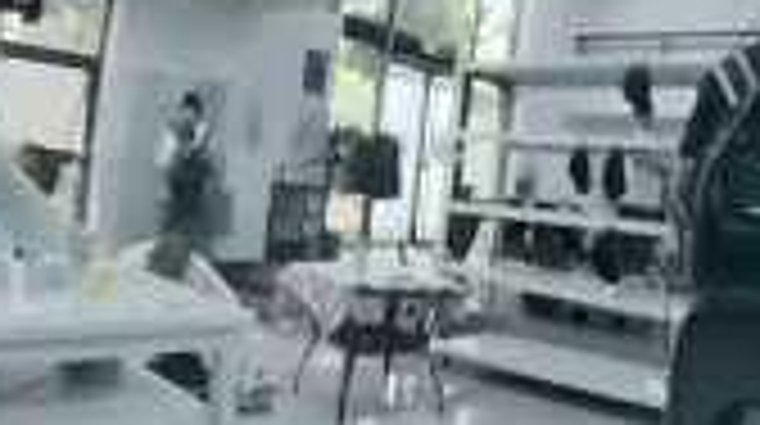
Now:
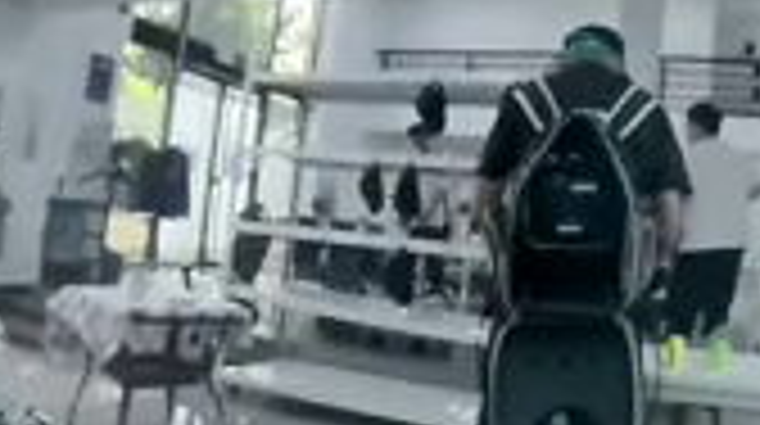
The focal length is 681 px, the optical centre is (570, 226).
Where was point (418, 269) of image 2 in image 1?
[618, 248]
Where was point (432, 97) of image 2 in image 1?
[636, 79]
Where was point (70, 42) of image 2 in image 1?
[287, 39]
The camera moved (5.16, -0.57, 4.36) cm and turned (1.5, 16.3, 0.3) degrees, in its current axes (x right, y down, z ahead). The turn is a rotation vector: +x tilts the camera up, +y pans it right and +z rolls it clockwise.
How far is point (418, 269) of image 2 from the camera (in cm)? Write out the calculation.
Match in image 1: (618, 248)
Lens distortion: small
With the camera's turn undone = (618, 248) rotated by (-1.5, -16.3, -0.3) degrees = (422, 267)
Shift in x = 422 - 418 = 4 px, too small to triangulate
Depth ≈ 351.7 cm
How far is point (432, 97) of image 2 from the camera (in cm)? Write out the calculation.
Match in image 1: (636, 79)
Lens distortion: small
With the camera's turn undone = (636, 79) rotated by (-1.5, -16.3, -0.3) degrees = (440, 96)
Shift in x = 440 - 432 = 8 px, too small to triangulate
Depth ≈ 323.2 cm
